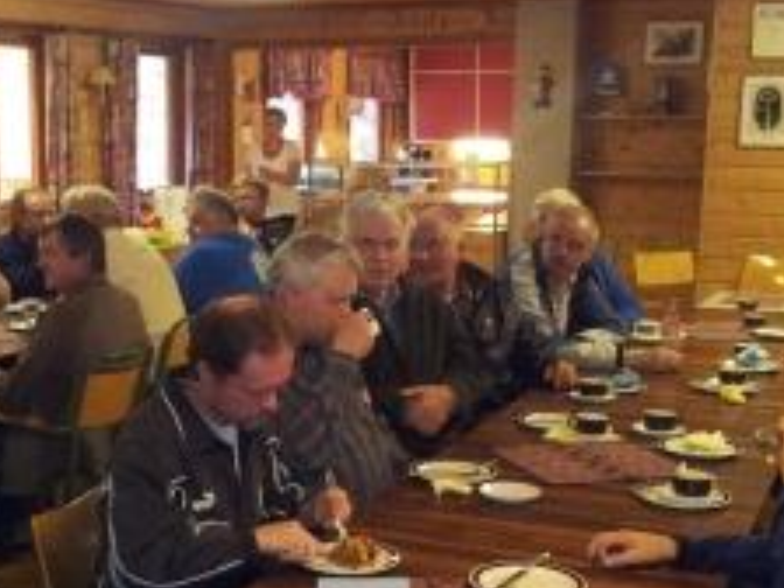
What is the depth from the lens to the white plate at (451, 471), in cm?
293.9
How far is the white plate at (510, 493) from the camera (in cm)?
277.3
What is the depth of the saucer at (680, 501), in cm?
271.7
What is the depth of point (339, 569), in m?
2.293
